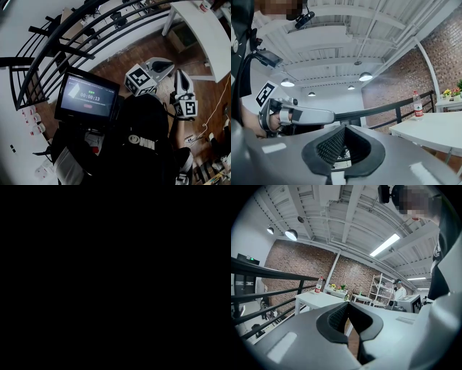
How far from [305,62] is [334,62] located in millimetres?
1272

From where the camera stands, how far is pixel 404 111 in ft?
6.925

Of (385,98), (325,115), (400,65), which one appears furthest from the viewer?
(385,98)

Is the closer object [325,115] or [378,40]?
[325,115]

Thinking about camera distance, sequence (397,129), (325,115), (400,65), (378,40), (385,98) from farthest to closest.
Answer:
(385,98) > (400,65) > (378,40) > (397,129) > (325,115)

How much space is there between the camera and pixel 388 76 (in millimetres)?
2867

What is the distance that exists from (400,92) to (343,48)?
2.808m

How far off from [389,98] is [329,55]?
10.896 feet

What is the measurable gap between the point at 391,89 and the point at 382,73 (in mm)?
994

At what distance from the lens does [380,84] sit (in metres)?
3.536

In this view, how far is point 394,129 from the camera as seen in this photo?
1.775ft

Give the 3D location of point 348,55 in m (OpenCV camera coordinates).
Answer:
(0.068, -1.529, 2.641)

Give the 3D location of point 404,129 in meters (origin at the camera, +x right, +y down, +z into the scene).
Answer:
(0.527, 0.333, 0.457)

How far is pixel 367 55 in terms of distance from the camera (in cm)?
265.3

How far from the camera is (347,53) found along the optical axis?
249.8cm

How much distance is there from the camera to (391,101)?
2.874 metres

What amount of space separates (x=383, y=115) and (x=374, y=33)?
3.770m

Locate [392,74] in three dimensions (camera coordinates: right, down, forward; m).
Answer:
(2.050, -0.780, 2.636)

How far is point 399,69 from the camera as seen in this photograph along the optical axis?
7.290 feet

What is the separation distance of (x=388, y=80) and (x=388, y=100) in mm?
974

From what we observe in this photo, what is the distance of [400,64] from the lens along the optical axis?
2133 mm

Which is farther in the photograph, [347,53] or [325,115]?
[347,53]

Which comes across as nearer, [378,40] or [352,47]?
[378,40]
